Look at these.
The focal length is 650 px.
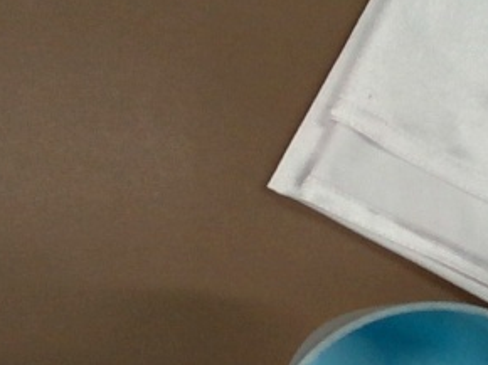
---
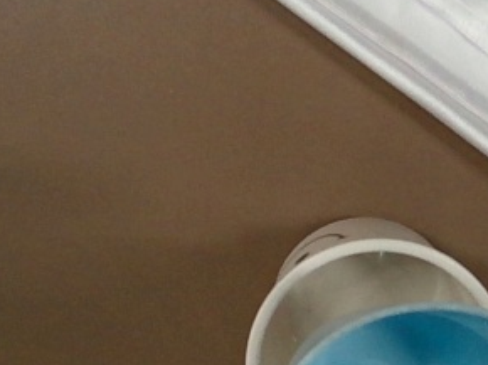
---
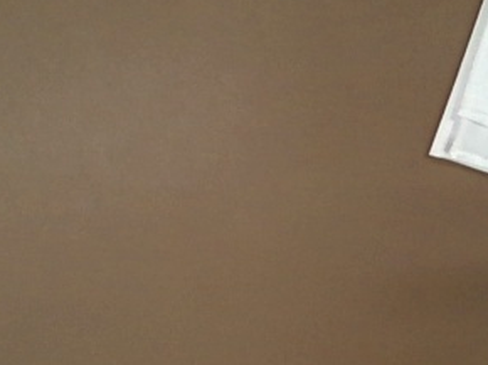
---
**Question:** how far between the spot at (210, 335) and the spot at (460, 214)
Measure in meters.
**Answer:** 0.262

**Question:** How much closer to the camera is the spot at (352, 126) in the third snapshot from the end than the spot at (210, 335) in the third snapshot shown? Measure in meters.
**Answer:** 0.326

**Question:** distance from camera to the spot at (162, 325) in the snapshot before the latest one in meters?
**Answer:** 0.321

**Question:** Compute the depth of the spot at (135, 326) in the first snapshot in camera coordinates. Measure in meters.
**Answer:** 0.309

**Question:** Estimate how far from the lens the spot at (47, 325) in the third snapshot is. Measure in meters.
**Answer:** 0.646

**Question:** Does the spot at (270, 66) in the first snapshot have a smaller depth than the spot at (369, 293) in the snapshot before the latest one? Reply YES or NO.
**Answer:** NO

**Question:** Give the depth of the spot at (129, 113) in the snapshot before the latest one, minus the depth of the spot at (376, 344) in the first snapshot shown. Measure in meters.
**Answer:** 0.109

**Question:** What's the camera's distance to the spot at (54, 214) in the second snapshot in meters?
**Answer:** 0.323

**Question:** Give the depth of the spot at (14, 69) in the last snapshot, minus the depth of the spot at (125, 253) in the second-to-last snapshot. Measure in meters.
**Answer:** 0.317

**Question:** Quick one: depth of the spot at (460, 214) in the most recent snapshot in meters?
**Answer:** 0.586

